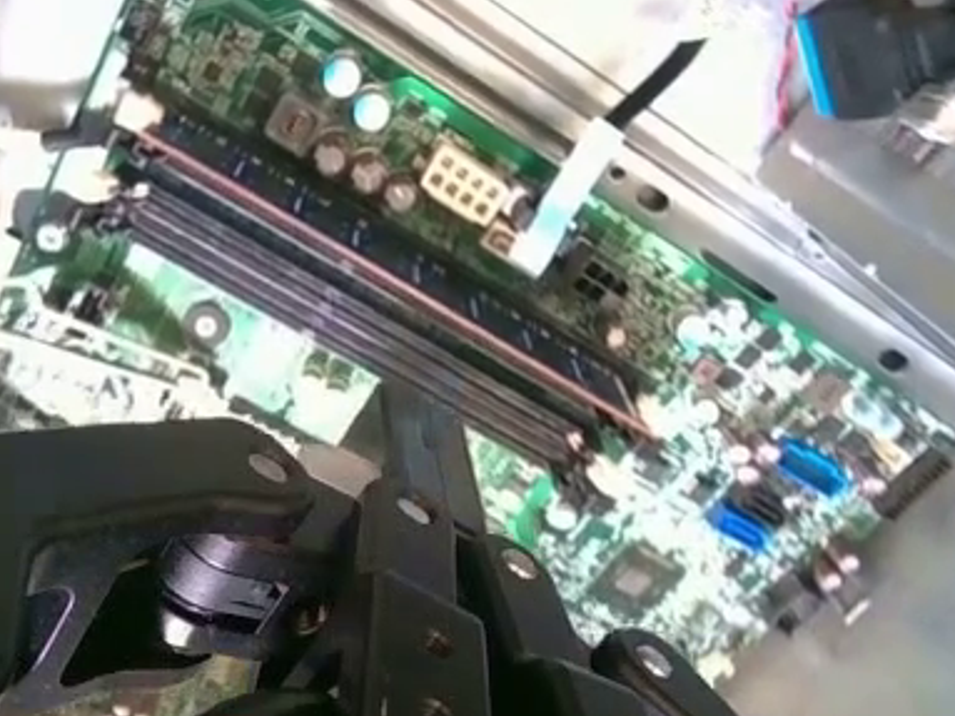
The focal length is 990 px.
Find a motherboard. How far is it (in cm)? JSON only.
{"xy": [305, 223], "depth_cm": 21.6}
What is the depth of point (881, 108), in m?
0.190
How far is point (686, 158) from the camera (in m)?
0.248
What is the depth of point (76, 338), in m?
0.249
